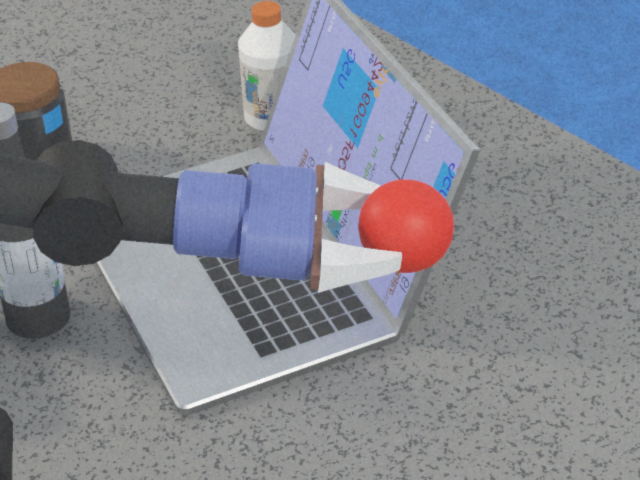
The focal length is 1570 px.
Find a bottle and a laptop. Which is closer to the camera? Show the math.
Bottle: pixel (263, 61), depth ≈ 161.4 cm
Laptop: pixel (286, 322), depth ≈ 142.2 cm
Depths: 142.2 < 161.4
Answer: laptop
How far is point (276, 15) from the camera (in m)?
1.60
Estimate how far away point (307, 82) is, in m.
1.55
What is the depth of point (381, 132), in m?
1.43
